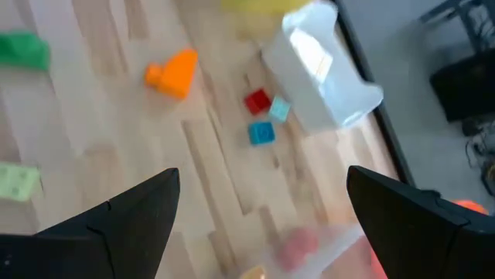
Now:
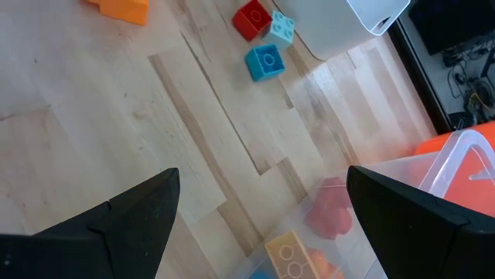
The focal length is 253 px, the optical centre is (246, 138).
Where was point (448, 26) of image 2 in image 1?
[467, 98]
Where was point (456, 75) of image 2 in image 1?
[475, 146]
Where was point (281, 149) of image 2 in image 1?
[264, 198]
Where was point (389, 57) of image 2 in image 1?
[371, 135]
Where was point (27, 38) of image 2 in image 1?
[112, 105]
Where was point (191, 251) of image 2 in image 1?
[184, 261]
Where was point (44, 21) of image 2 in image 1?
[123, 95]
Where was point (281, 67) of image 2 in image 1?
[273, 138]
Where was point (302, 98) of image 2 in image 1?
[288, 162]
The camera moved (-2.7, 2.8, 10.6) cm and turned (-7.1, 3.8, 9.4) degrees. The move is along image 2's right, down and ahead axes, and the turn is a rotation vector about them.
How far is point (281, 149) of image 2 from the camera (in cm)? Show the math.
Same point in image 1: (264, 198)
Lens distortion: small
Corrected for the turn = (264, 198) rotated by (7.1, -3.8, -9.4) degrees = (254, 163)
Disparity in x = 254 - 281 = -27 px
Pixels from centre = 254 - 246 = 8 px
Depth = (focal length * move right - pixels from centre * move ahead) / disparity = (253 * (-2.7) - 8 * 10.6) / (-27) = (-683.1 - 84.8) / (-27) = -767.9 / (-27) = 28.4 cm
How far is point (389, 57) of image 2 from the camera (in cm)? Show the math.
Same point in image 1: (371, 135)
Lens distortion: small
Corrected for the turn = (371, 135) rotated by (7.1, -3.8, -9.4) degrees = (348, 85)
Disparity in x = 348 - 389 = -41 px
Pixels from centre = 348 - 246 = 102 px
Depth = (focal length * move right - pixels from centre * move ahead) / disparity = (253 * (-2.7) - 102 * 10.6) / (-41) = (-683.1 - 1081.2) / (-41) = -1764.3 / (-41) = 43.0 cm
